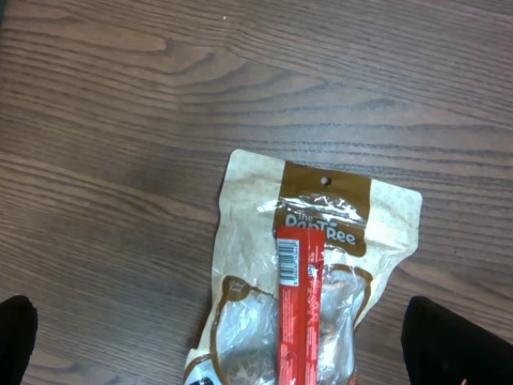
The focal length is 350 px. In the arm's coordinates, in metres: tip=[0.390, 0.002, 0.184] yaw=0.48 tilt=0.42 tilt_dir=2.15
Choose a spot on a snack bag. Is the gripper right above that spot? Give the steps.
Snack bag: pixel (280, 194)
Where the gripper would land: (222, 227)
Offset right in the image ≈ 0.043 m
Offset up in the image ≈ 0.027 m
Image right, in the arm's axes = (cos(yaw), sin(yaw)) = (cos(0.48), sin(0.48)) = (0.887, 0.462)
Image up, in the arm's axes = (-sin(yaw), cos(yaw)) = (-0.462, 0.887)
Move = offset right · image right + offset up · image up = 0.043 · (0.887, 0.462) + 0.027 · (-0.462, 0.887) = (0.026, 0.044) m
New position = tip + move = (0.390, 0.002) + (0.026, 0.044) = (0.416, 0.046) m
Length of the move = √(0.026² + 0.044²) = 0.051 m
Lined up (within 0.02 m)? 0.051 ≥ 0.02, so no
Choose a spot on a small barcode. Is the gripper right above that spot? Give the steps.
Small barcode: pixel (288, 245)
Where the gripper would land: (222, 227)
Offset right in the image ≈ 0.047 m
Offset up in the image ≈ -0.009 m
Image right, in the arm's axes = (cos(yaw), sin(yaw)) = (cos(0.48), sin(0.48)) = (0.887, 0.462)
Image up, in the arm's axes = (-sin(yaw), cos(yaw)) = (-0.462, 0.887)
Move = offset right · image right + offset up · image up = 0.047 · (0.887, 0.462) + (-0.009) · (-0.462, 0.887) = (0.046, 0.014) m
New position = tip + move = (0.390, 0.002) + (0.046, 0.014) = (0.436, 0.016) m
Length of the move = √(0.046² + 0.014²) = 0.048 m
Lined up (within 0.02 m)? 0.048 ≥ 0.02, so no
